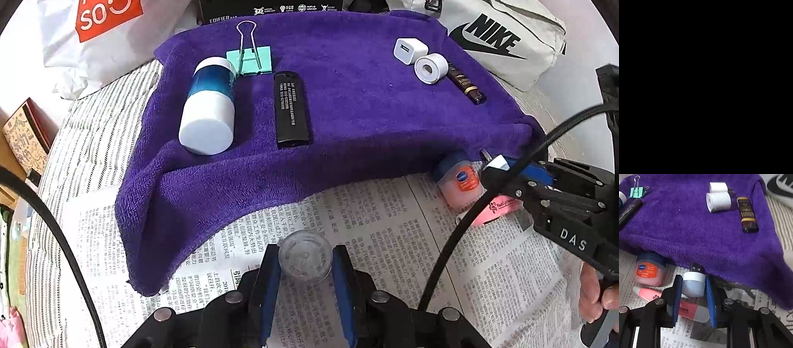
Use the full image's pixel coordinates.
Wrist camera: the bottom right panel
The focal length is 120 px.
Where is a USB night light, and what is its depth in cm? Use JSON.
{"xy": [693, 284], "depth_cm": 10.7}
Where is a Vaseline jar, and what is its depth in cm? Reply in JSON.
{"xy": [649, 271], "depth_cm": 11.8}
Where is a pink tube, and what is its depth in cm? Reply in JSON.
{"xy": [688, 309], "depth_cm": 10.2}
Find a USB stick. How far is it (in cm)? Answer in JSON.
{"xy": [696, 267], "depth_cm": 11.5}
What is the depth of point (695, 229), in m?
0.164
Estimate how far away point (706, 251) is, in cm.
10.4
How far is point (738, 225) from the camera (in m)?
0.162
